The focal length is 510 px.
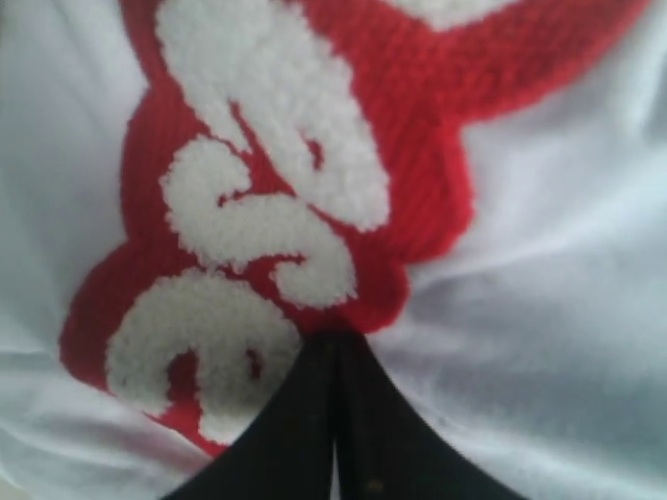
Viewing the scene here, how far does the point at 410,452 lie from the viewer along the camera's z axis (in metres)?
0.07

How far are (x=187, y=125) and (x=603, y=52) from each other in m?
0.07

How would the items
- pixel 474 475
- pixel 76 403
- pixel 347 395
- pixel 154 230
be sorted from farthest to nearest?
pixel 76 403 → pixel 154 230 → pixel 347 395 → pixel 474 475

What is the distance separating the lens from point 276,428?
7.8 centimetres

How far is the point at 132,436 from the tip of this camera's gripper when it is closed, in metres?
0.07

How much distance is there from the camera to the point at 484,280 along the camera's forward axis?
11.0 centimetres

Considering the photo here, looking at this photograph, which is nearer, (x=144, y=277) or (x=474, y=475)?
(x=474, y=475)

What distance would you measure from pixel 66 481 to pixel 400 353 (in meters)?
0.10

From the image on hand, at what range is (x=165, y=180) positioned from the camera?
10.6 centimetres

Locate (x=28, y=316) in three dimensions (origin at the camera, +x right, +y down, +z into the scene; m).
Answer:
(-0.073, 0.021, 0.125)

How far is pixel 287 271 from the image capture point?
111 mm

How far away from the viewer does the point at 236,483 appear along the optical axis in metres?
0.06

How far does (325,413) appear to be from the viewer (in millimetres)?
84

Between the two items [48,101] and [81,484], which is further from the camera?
[81,484]

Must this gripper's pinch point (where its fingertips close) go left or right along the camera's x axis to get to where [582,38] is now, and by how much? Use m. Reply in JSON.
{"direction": "right", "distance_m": 0.039}

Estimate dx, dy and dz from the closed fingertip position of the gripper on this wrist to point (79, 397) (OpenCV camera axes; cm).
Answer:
(-6.9, 1.1, 1.8)

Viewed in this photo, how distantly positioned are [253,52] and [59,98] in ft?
0.13

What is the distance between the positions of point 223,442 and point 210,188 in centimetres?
6.8

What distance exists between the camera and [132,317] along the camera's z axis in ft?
0.40

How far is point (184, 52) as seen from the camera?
9.3cm

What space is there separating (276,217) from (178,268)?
0.089ft

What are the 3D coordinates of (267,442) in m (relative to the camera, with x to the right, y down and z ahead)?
(-0.009, 0.031, 0.074)

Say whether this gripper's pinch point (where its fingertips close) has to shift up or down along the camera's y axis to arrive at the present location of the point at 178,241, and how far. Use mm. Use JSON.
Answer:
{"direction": "up", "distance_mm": 31}

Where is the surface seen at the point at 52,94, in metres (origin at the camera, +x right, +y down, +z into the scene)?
(-0.054, -0.026, 0.101)

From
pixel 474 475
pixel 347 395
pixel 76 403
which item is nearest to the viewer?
pixel 474 475

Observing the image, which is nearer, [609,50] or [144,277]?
[609,50]
